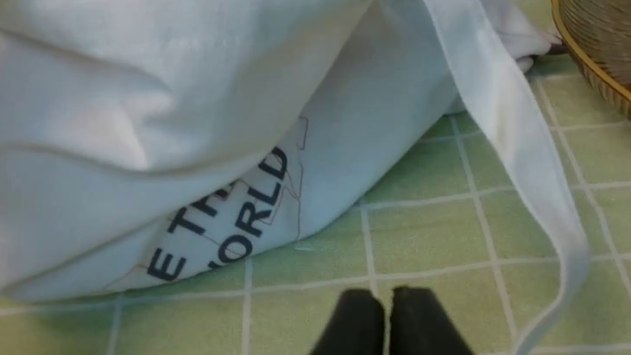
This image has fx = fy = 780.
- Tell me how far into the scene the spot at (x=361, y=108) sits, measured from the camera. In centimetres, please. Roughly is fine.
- The z-distance from the camera to the spot at (x=361, y=108) is 31 centimeters.
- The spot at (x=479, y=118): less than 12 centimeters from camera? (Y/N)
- N
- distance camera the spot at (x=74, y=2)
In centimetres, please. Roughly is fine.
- The camera depth at the spot at (x=74, y=2) is 21 centimeters.
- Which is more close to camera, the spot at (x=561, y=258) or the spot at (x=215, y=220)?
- In the depth comparison of the spot at (x=561, y=258) and the spot at (x=215, y=220), the closer one is the spot at (x=561, y=258).
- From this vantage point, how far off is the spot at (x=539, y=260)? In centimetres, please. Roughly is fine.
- From the lens, the spot at (x=539, y=260) is about 30 centimeters away.
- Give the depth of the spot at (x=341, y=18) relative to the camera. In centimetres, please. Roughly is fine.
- Seen from the camera, the spot at (x=341, y=18) lies at a depth of 25 centimeters.
